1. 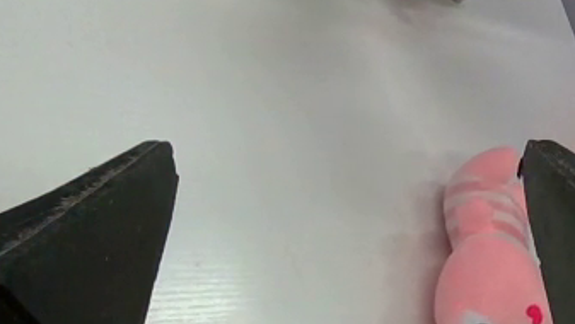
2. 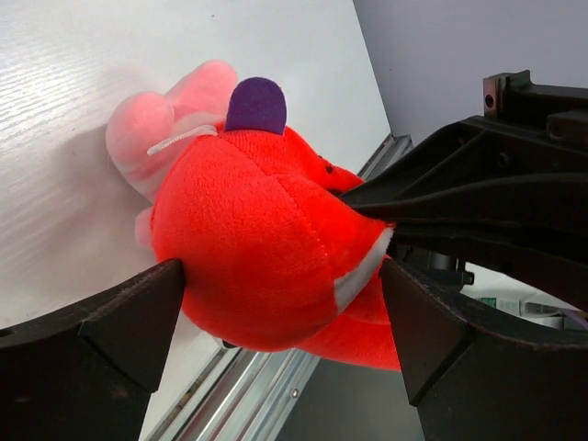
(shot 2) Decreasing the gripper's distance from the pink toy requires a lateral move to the left.
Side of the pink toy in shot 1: right.
